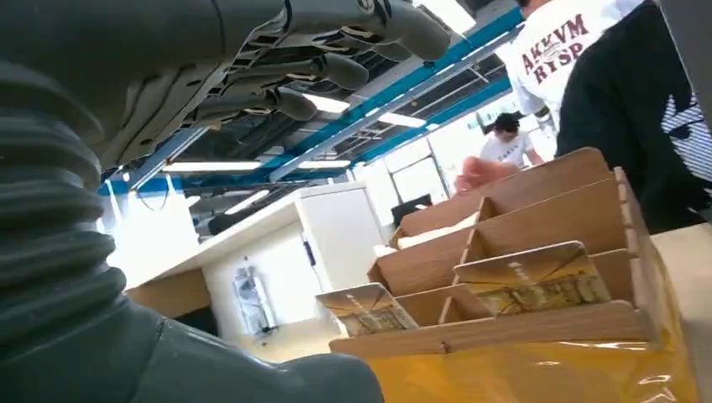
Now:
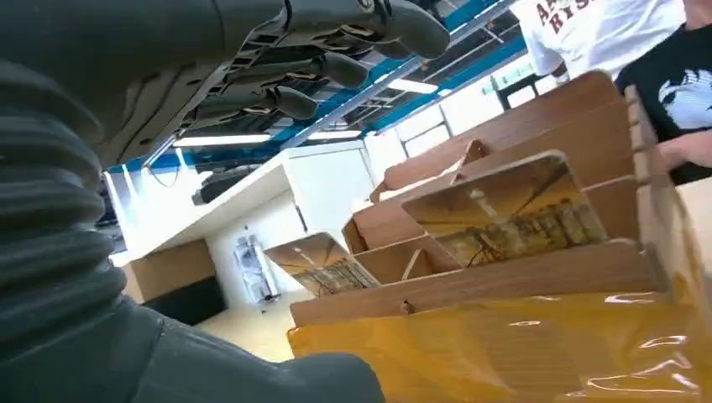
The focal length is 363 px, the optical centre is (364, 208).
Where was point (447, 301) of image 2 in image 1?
[480, 343]
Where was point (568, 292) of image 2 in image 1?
[581, 339]
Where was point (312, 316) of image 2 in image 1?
[351, 353]
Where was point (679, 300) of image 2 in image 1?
[665, 347]
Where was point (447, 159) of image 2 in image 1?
[461, 212]
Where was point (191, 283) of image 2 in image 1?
[186, 313]
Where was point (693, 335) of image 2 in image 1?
[676, 375]
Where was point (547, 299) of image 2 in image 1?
[565, 344]
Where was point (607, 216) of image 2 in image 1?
[606, 277]
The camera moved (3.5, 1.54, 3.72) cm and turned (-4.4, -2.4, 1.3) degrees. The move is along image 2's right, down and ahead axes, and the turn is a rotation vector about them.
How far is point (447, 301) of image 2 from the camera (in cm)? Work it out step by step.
Match in image 1: (480, 343)
Lens distortion: small
Without the rotation = (480, 343) rotated by (4.4, 2.4, -1.3) degrees = (497, 311)
Shift in x = 497 − 447 = 50 px
Pixels from centre = 497 − 364 = 133 px
Depth = (focal length × move right − pixels from centre × move ahead) / shift = (363 × 3.5 − 133 × 3.72) / 50 = (1270.5 − 494.76) / 50 = 775.74 / 50 = 15.5 cm
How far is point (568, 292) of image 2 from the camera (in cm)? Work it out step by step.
Match in image 1: (581, 339)
Lens distortion: small
Without the rotation = (581, 339) rotated by (4.4, 2.4, -1.3) degrees = (599, 306)
Shift in x = 599 − 568 = 31 px
Pixels from centre = 599 − 364 = 235 px
Depth = (focal length × move right − pixels from centre × move ahead) / shift = (363 × 3.5 − 235 × 3.72) / 31 = (1270.5 − 874.2) / 31 = 396.3 / 31 = 12.8 cm
